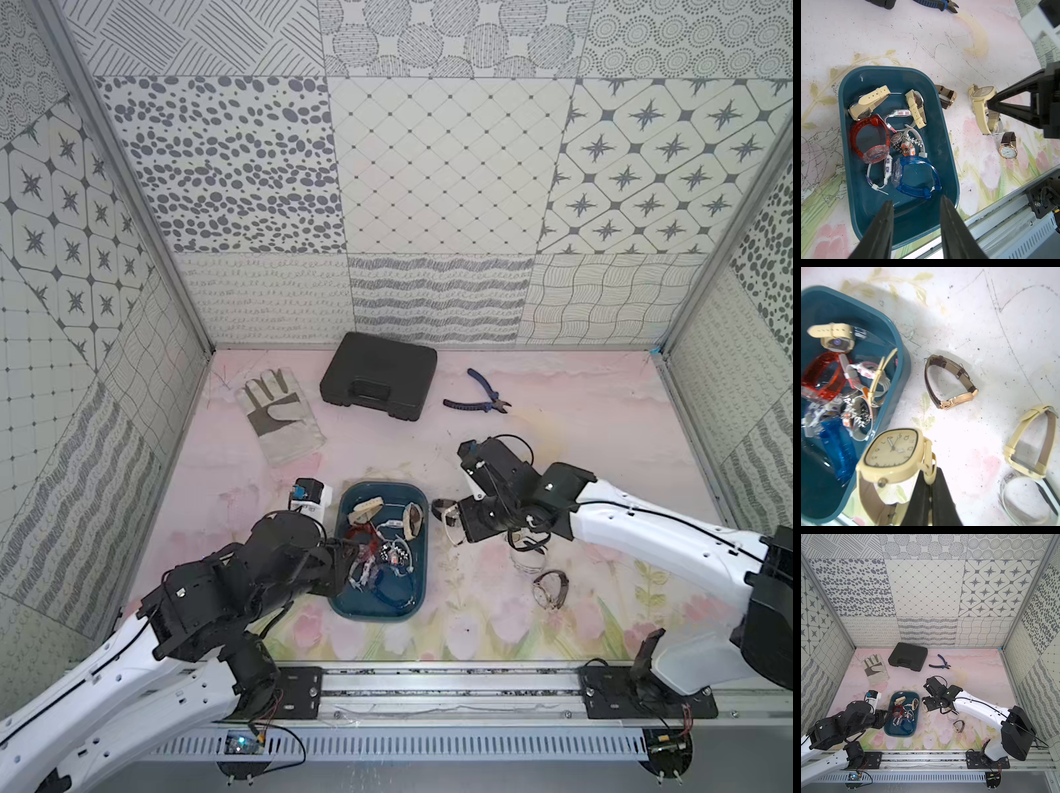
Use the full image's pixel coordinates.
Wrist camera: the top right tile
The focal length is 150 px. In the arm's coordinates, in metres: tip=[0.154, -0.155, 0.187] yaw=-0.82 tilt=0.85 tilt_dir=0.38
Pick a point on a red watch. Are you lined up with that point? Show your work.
Red watch: at (875, 155)
Going straight down, the gripper lands at: (880, 189)
Error right in the image ≈ -0.014 m
Error up in the image ≈ 0.046 m
Image right, in the arm's axes = (cos(yaw), sin(yaw)) = (cos(-0.82), sin(-0.82)) = (0.682, -0.731)
Image up, in the arm's axes = (-sin(yaw), cos(yaw)) = (0.731, 0.682)
Move = error right × image right + error up × image up = -0.014 × (0.682, -0.731) + 0.046 × (0.731, 0.682) = (0.024, 0.042) m
Goal = tip + move = (0.154, -0.155) + (0.024, 0.042) = (0.178, -0.113) m
Length of the move = √(0.024² + 0.042²) = 0.048 m
Lined up (within 0.02 m)? 0.048 ≥ 0.02, so no
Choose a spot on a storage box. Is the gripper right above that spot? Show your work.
Storage box: at (946, 143)
Going straight down, the gripper lands at: (880, 189)
Error right in the image ≈ 0.103 m
Error up in the image ≈ 0.069 m
Image right, in the arm's axes = (cos(yaw), sin(yaw)) = (cos(-0.82), sin(-0.82)) = (0.682, -0.731)
Image up, in the arm's axes = (-sin(yaw), cos(yaw)) = (0.731, 0.682)
Move = error right × image right + error up × image up = 0.103 × (0.682, -0.731) + 0.069 × (0.731, 0.682) = (0.121, -0.028) m
Goal = tip + move = (0.154, -0.155) + (0.121, -0.028) = (0.275, -0.183) m
Length of the move = √(0.121² + (-0.028)²) = 0.124 m
Lined up (within 0.02 m)? 0.124 ≥ 0.02, so no
